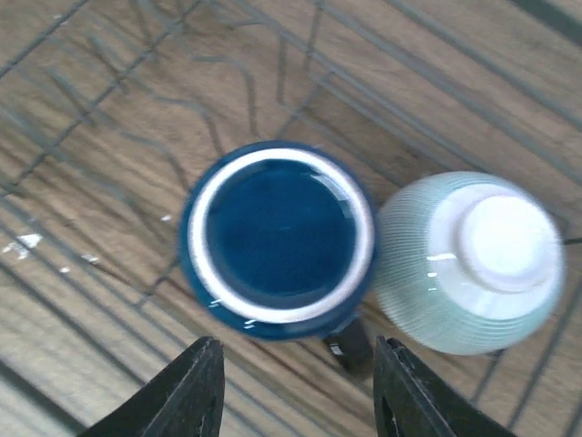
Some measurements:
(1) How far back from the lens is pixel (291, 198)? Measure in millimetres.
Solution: 154 millimetres.
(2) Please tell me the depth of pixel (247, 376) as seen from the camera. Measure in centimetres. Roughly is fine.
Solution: 23 centimetres.
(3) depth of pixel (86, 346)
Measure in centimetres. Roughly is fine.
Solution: 23 centimetres.
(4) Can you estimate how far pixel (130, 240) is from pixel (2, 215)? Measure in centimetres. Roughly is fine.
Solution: 8 centimetres.
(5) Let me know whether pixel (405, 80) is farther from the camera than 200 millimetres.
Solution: Yes.
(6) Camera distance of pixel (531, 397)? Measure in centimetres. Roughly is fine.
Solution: 24 centimetres.
